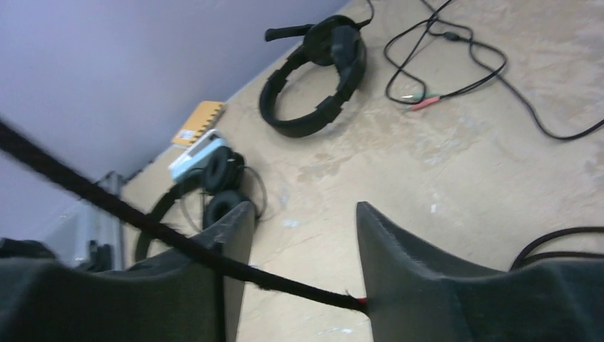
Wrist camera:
Input: From the camera's viewpoint, should the round padded earcup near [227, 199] be moved left or right to close the sideways gap to the headphones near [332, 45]?
Output: right
Input: In the camera image, which way does the gripper travel when it goes straight from the round padded earcup over to the headphones: right or left?
Output: right
Input: A graduated filter darkens the photo progressively toward its bottom edge. Which of the headphones or the round padded earcup gets darkened more?
Output: the round padded earcup
Input: In image coordinates where y increases downward, which object has the bigger y value: the round padded earcup or the headphones?
Output: the round padded earcup
